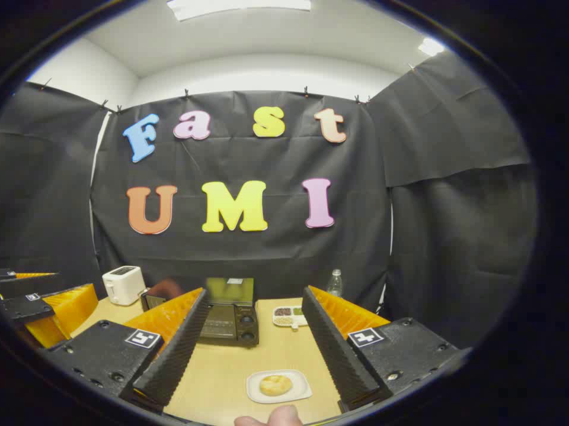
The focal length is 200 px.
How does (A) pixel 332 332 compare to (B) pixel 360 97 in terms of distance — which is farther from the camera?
(B) pixel 360 97

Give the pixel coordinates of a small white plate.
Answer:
(304, 394)

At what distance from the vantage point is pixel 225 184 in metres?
1.025

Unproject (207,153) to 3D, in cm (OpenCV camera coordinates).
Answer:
(-44.0, -40.3, 99.6)

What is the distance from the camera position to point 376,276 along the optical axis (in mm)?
1012

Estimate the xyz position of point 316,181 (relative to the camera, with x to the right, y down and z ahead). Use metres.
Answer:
(0.189, -0.204, 1.088)

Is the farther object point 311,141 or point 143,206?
point 311,141

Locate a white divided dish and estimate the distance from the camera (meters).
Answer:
(287, 316), 0.624 meters

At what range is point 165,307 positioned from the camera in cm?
9.2

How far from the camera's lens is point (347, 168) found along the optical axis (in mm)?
1093

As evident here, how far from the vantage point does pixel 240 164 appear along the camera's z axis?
1042 millimetres

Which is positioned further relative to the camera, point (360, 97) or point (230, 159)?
point (360, 97)

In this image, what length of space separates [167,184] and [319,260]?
98.8cm

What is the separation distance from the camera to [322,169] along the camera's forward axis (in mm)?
1103

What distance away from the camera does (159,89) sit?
0.838 metres

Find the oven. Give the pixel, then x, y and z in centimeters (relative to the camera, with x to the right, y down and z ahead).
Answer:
(230, 317), at (-13.6, 32.5, 42.9)

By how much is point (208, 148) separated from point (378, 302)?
155.0 cm

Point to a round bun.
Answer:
(276,385)

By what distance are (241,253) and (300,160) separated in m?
0.695

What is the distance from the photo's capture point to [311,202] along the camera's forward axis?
1072 mm

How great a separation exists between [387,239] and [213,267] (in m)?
1.036
